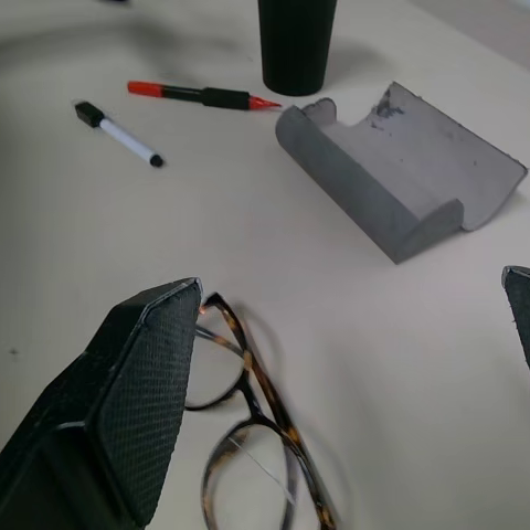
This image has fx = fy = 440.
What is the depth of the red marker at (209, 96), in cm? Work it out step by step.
True size ≈ 13.6 cm
Endpoints: (128, 88), (279, 104)
Size in pixels = √((279 − 128)² + (104 − 88)²) = 152 px
Distance from the camera = focal length × true size / size in pixels = 440 × 13.6 / 152 = 39.4 cm
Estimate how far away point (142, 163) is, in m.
0.32
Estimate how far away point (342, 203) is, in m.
0.30
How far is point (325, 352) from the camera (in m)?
0.22
